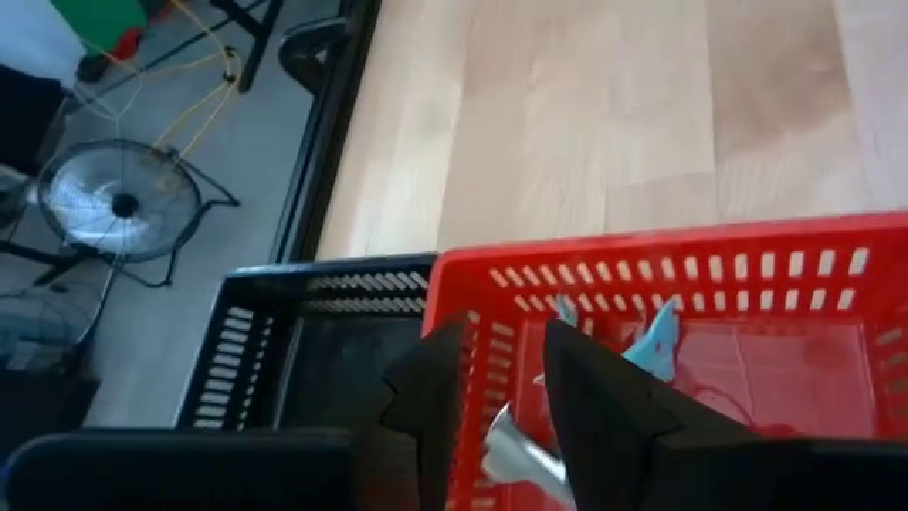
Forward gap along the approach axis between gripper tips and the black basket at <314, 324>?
6in

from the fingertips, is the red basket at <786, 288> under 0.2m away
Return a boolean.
True

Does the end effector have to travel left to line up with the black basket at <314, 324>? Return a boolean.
True

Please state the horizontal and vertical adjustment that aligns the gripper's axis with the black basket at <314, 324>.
4in to the left and 3in down

